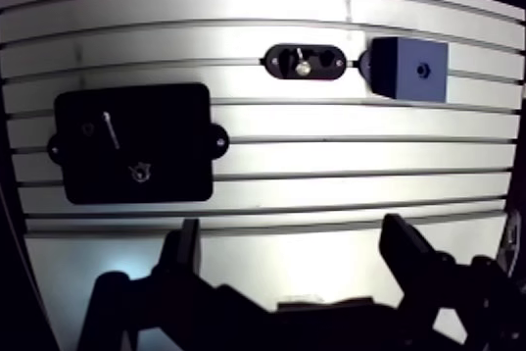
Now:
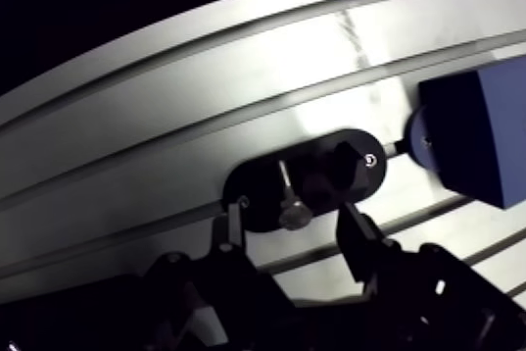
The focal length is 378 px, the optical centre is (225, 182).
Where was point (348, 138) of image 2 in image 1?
[332, 49]
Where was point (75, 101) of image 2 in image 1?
out of view
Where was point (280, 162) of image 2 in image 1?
[298, 48]
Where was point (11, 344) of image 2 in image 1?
[105, 112]
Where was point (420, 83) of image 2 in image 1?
[374, 38]
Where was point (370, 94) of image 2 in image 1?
[347, 35]
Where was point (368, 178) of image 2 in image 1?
[335, 71]
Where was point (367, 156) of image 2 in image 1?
[338, 60]
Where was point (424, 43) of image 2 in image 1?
[383, 21]
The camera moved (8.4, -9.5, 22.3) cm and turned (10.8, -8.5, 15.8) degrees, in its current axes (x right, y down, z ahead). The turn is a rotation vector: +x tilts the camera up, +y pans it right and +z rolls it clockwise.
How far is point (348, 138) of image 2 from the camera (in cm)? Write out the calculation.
Match in image 1: (332, 49)
Lens distortion: too large to triangulate
Estimated depth ≈ 21.8 cm
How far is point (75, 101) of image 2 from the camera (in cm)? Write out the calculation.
Match in image 1: out of view, so can't triangulate
Estimated depth ≈ 23.5 cm
